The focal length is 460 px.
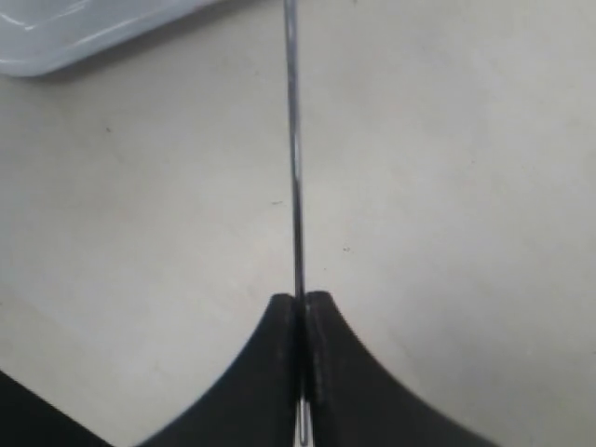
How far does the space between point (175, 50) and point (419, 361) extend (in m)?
0.184

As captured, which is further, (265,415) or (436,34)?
(436,34)

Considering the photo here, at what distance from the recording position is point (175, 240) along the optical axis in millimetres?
210

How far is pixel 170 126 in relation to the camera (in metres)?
0.194

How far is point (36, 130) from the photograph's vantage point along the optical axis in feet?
0.640

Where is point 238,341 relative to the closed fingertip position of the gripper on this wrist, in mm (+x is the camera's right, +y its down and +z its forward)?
(-30, 34, 107)

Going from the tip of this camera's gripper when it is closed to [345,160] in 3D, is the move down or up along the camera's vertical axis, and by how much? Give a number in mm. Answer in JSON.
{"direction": "up", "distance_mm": 53}

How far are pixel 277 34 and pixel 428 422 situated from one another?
15.7 centimetres

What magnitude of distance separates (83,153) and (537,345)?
23.1 cm

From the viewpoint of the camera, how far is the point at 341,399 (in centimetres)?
7.0

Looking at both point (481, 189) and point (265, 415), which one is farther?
point (481, 189)

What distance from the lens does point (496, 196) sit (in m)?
0.204

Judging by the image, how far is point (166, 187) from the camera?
203mm

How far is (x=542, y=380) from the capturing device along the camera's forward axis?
0.772 ft

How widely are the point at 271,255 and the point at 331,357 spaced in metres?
0.130

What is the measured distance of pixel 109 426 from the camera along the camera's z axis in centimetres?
24.2

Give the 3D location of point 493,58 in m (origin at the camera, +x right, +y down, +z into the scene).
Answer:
(0.079, -0.059, 0.186)

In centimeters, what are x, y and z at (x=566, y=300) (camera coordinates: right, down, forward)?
(12.8, 4.6, 22.1)

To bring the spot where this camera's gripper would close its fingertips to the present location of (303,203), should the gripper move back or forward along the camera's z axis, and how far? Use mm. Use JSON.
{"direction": "forward", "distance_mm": 85}

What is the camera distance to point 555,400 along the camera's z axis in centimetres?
23.9

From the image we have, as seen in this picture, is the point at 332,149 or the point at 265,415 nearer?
the point at 265,415

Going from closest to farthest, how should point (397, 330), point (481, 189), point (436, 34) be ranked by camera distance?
point (436, 34) → point (481, 189) → point (397, 330)

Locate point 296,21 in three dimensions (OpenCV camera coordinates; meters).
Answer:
(0.000, -0.072, 0.182)

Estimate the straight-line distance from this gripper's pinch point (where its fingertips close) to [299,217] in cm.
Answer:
9.1

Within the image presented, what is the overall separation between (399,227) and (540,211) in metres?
0.063

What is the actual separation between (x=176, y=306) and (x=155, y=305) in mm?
10

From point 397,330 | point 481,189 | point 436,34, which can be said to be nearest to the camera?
point 436,34
